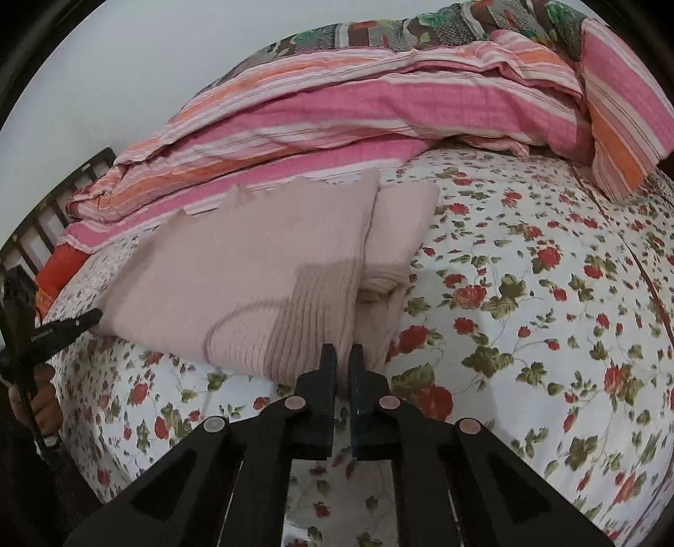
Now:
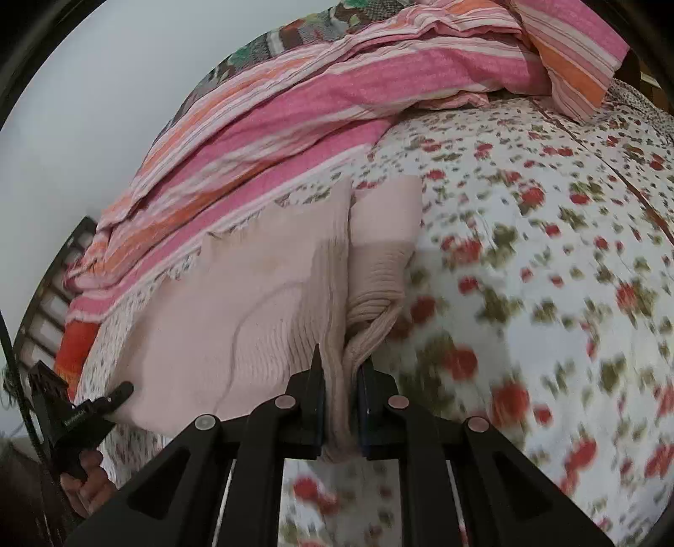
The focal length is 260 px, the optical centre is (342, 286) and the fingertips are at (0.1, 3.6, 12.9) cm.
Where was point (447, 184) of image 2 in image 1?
[467, 220]
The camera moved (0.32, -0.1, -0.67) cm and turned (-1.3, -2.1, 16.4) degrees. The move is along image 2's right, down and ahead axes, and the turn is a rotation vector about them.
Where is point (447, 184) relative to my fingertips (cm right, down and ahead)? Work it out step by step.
Same point in image 1: (467, 220)
Lens distortion: too large to triangulate
Depth by eye ≈ 21.2 cm
Right of the camera ≈ 9.6 cm
Down from the camera ≈ -9.4 cm
From the fingertips = (right, down, depth) - fingertips = (9.6, -9.4, 21.2) - (0.1, 3.6, 12.9) = (9.5, -13.0, 8.3) cm
Between the fingers? no
